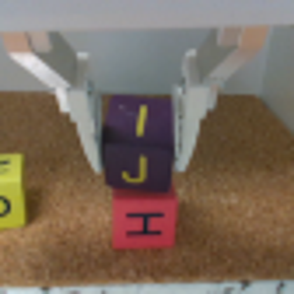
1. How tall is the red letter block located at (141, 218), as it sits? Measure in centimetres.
Its top is 3.6cm up.
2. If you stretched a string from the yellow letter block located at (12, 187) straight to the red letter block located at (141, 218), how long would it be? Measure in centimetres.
It comes to 7.5cm.
